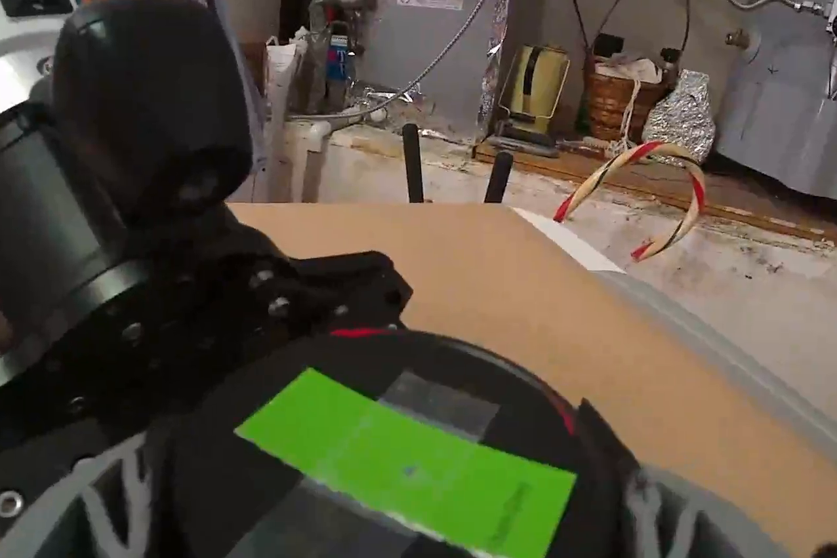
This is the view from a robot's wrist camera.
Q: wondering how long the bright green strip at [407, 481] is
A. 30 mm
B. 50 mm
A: B
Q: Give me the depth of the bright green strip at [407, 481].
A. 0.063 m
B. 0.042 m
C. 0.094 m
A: C
